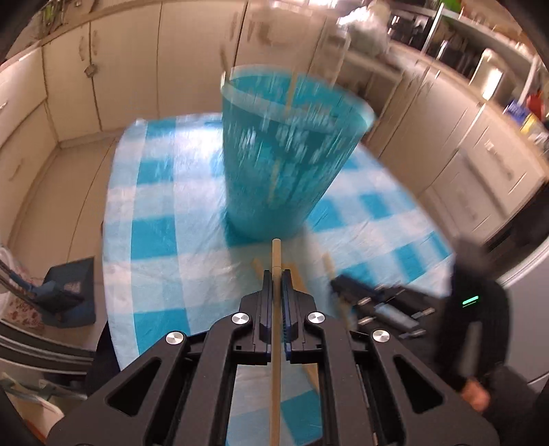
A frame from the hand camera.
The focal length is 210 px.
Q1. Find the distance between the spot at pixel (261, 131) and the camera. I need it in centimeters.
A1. 13 cm.

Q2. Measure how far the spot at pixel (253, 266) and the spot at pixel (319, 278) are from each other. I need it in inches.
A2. 3 in.

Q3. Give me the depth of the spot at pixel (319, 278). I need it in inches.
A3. 9 in.

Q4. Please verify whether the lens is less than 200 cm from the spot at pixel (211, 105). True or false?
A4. True.

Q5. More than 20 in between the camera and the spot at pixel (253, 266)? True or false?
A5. False.

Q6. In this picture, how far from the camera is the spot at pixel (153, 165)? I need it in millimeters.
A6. 271 mm.

